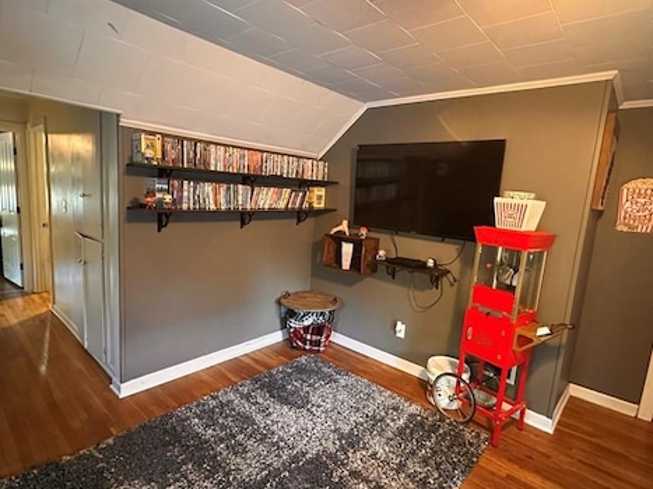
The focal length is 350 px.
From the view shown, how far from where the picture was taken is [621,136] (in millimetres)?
2651

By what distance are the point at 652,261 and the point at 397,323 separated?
6.33ft

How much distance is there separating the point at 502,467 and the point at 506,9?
2.39 meters

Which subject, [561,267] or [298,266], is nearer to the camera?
[561,267]

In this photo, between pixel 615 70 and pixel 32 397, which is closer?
pixel 615 70

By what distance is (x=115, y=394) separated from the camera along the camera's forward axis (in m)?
2.51

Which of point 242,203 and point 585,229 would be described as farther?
point 242,203

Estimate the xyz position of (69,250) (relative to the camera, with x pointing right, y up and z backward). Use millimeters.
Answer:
(-2415, -59, -3339)

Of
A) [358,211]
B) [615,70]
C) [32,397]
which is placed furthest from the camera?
[358,211]

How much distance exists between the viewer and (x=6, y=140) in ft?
14.5

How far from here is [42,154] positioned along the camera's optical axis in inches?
157

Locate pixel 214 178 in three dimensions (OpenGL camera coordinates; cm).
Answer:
(-89, 53, -282)

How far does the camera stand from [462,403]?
2583 mm

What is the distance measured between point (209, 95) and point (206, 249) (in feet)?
3.83

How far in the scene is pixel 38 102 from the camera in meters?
3.79

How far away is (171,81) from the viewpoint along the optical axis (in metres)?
2.15

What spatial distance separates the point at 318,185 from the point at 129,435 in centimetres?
251

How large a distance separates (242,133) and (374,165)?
3.78ft

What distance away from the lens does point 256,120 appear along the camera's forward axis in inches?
108

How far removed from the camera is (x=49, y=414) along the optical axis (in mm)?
2255

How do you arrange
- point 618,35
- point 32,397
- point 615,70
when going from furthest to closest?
point 32,397
point 615,70
point 618,35

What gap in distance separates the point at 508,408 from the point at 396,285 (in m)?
1.23

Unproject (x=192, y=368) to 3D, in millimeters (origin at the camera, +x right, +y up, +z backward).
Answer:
(-1090, -1007, -2888)
